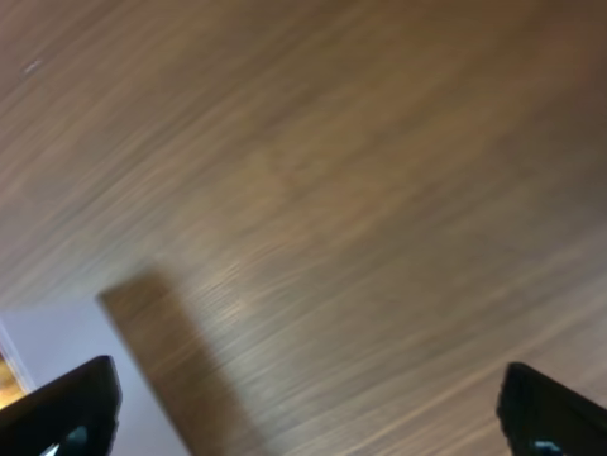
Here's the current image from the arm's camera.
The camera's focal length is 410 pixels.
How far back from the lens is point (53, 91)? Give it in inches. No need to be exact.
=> 14 inches.
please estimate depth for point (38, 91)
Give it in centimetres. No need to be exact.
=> 37 centimetres.
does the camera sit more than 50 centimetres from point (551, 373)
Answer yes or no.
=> No.
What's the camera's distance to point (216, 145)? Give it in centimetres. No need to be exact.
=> 32 centimetres.
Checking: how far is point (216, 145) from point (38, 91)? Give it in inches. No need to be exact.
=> 7 inches.
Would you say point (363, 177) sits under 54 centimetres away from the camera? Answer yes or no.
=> Yes.
